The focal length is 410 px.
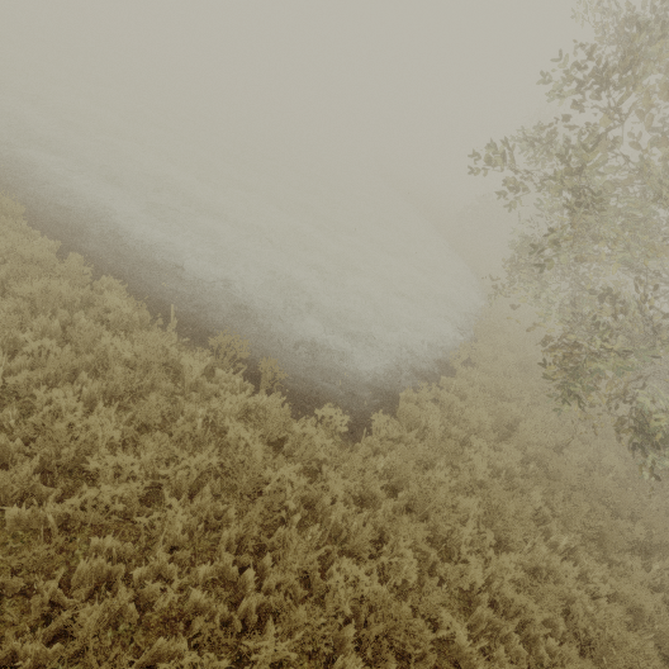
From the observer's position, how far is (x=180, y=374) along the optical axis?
6532 mm

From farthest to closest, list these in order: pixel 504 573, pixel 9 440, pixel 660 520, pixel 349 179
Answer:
pixel 349 179 > pixel 660 520 > pixel 504 573 > pixel 9 440

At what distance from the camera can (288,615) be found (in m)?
3.94

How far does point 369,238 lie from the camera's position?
21.5 m

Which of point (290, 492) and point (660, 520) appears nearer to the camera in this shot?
point (290, 492)

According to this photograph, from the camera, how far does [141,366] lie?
6.27m

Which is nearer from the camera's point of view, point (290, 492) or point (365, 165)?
point (290, 492)

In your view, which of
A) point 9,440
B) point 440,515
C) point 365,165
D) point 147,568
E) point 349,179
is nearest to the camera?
point 147,568

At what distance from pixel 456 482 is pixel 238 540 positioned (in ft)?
12.2

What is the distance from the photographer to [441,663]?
447 centimetres

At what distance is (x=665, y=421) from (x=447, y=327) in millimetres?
7864

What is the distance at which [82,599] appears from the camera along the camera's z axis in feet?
12.3

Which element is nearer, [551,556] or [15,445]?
[15,445]

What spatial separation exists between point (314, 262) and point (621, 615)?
39.4ft

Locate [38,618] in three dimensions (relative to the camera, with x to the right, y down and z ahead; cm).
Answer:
(-250, 241, 358)

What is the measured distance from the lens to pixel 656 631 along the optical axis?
18.7 ft

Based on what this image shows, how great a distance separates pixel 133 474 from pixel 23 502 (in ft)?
3.36

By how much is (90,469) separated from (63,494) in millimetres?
570

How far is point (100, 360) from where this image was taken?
606 cm

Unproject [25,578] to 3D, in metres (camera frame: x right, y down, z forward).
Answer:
(-2.71, 2.15, 3.72)

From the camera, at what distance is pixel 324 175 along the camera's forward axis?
1322 inches
